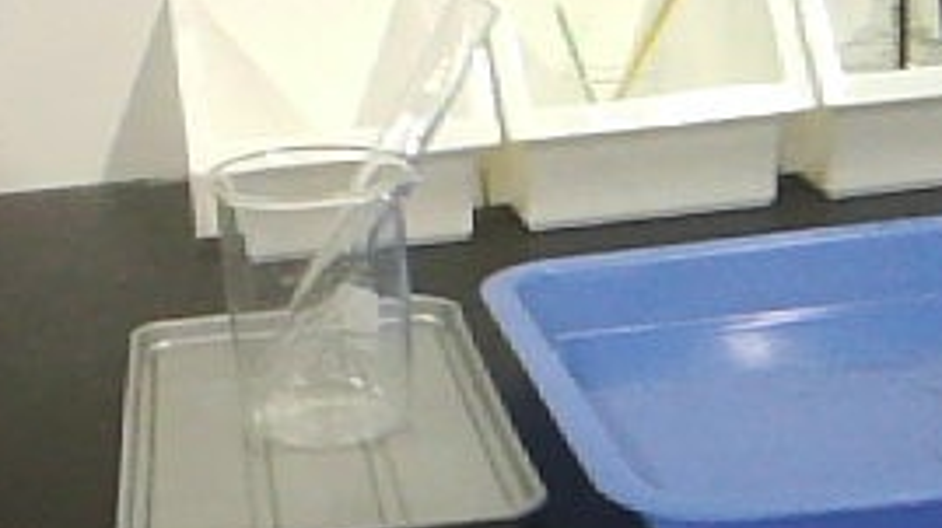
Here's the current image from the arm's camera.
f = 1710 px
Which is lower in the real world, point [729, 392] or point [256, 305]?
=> point [729, 392]
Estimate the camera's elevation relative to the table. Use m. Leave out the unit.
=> 0.256
